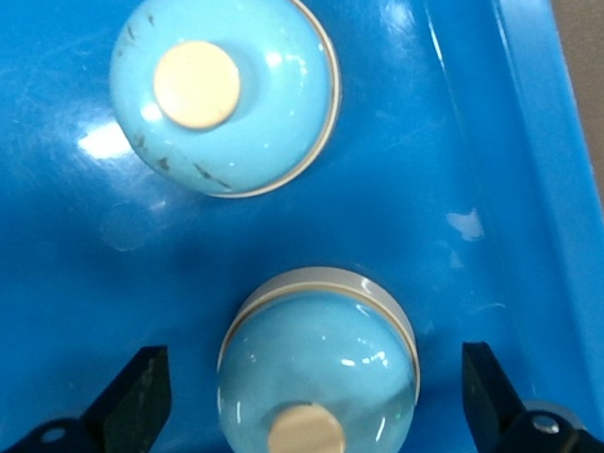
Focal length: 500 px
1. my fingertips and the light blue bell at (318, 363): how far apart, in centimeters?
3.5 centimeters, roughly.
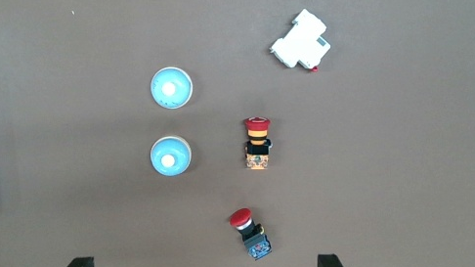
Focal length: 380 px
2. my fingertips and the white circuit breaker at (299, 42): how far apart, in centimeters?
43.6 centimeters, roughly.
